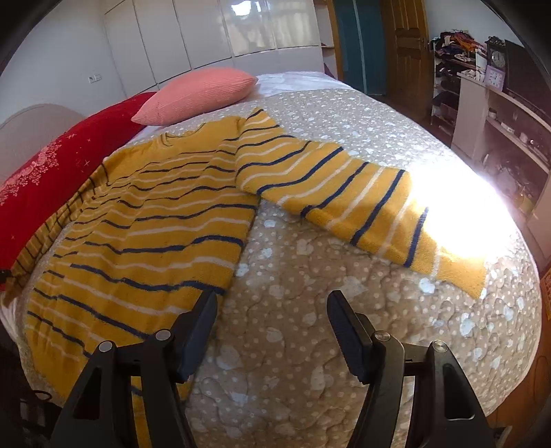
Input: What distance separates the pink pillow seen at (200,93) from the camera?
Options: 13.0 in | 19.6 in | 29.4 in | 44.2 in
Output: 19.6 in
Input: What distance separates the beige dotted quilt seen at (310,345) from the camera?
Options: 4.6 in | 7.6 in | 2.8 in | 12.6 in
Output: 4.6 in
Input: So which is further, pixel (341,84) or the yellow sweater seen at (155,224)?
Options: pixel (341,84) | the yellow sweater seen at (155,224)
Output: pixel (341,84)
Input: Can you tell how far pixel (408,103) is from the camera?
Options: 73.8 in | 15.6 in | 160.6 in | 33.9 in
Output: 73.8 in
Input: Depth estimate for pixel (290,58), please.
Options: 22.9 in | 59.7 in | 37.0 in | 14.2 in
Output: 59.7 in
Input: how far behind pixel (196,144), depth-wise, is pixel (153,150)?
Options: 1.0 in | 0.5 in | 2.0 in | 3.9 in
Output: 2.0 in
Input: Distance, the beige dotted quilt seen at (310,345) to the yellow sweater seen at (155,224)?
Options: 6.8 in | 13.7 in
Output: 6.8 in
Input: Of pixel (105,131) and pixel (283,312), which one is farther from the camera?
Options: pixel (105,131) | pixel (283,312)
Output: pixel (105,131)
